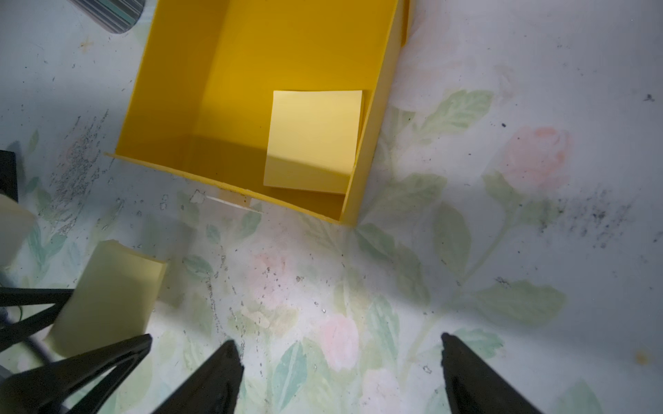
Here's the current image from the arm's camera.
Tell me the sideways distance I'd have to cover to line up with the pale yellow sticky note seen at (314, 127). (Unit: millimetres) Answer in JSON. Positive means right.
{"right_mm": -23}

My camera shows the pale yellow sticky note seen at (314, 127); should I move up or down in this frame to point straight at it? Answer in JSON.
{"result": "up"}

